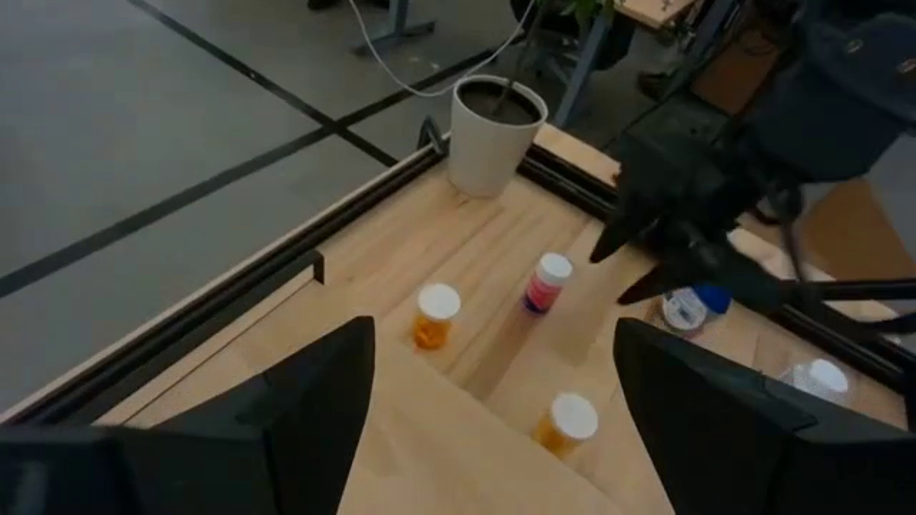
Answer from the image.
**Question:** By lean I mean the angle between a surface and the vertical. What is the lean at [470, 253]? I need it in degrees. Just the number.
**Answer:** 90

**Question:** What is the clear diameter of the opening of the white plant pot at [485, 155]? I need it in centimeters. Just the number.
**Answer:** 11.7

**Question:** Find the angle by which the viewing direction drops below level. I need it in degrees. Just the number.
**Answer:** 45

